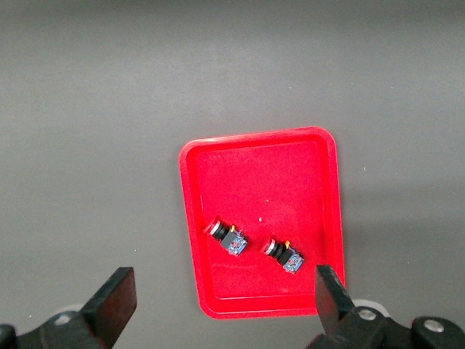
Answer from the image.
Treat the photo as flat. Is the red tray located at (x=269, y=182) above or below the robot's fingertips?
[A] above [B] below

[A] above

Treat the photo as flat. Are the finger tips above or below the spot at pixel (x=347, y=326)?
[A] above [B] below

[A] above

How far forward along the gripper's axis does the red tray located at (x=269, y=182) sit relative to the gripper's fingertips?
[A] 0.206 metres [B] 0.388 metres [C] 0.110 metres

[B] 0.388 metres

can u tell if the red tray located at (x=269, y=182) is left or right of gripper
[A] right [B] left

[A] right

